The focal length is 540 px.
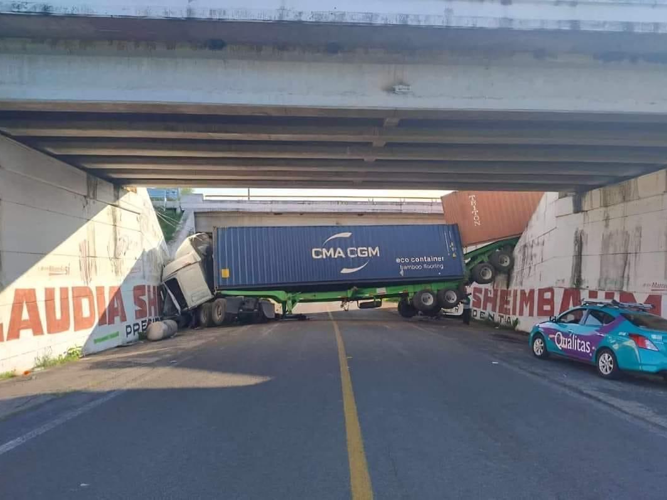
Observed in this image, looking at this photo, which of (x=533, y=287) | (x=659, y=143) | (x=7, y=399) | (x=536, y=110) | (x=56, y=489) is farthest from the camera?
(x=533, y=287)

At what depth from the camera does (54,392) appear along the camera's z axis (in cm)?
865

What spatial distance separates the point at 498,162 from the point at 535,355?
18.1 ft

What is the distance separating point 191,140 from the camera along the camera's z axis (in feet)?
39.6

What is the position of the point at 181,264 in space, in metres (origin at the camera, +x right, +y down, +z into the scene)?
(-6.18, 0.58, 21.77)

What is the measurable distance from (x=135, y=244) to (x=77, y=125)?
323 inches

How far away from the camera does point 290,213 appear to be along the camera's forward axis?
31.3 m

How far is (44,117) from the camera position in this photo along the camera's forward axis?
10.5 m

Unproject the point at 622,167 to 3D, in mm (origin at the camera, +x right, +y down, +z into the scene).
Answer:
(8101, -2303, 15008)

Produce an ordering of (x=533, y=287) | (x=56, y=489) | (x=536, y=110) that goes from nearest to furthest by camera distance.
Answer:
(x=56, y=489) < (x=536, y=110) < (x=533, y=287)

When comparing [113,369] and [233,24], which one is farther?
[113,369]

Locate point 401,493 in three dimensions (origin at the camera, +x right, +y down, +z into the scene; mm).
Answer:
(544, 1939, 4272)

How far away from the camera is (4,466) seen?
499 cm

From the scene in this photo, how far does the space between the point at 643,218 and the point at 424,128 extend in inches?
292

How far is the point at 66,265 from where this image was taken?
13.3m

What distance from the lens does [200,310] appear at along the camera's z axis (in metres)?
22.5

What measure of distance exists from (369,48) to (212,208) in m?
23.1

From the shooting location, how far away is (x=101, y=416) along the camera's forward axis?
22.5 ft

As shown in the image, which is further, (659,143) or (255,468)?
(659,143)

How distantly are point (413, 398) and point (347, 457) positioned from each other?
286 cm

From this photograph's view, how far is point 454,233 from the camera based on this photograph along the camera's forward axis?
24313 mm

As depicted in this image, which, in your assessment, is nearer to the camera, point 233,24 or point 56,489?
point 56,489

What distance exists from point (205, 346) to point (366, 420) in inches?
354
